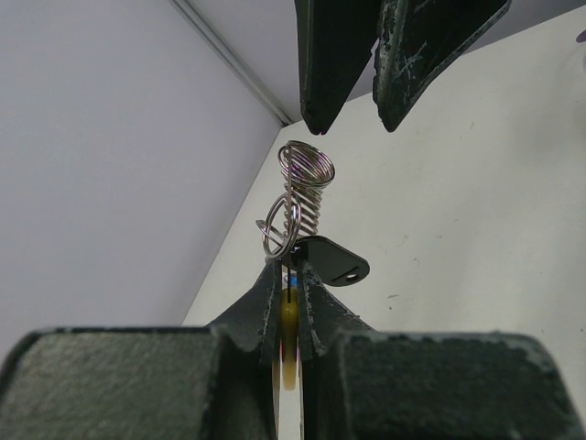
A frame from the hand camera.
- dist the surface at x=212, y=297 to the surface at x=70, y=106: 45.0 centimeters
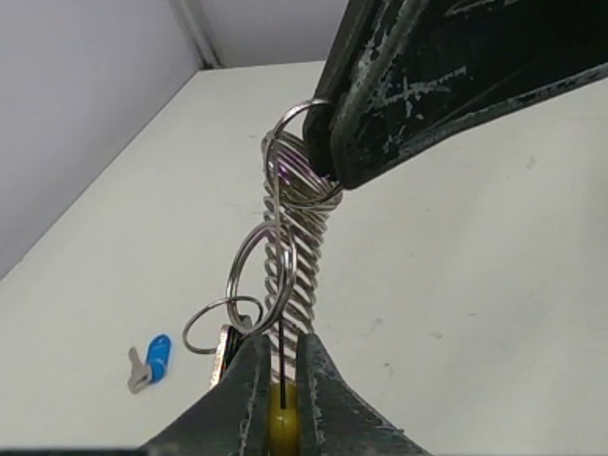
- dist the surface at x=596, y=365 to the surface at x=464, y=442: 9.7 centimeters
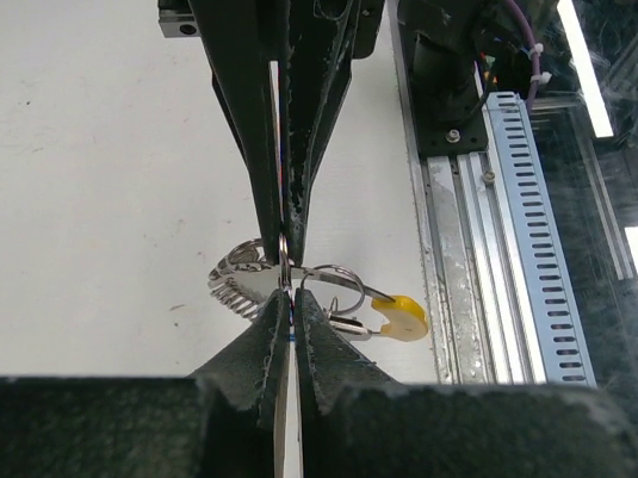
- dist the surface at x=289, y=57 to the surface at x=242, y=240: 34.9 centimeters
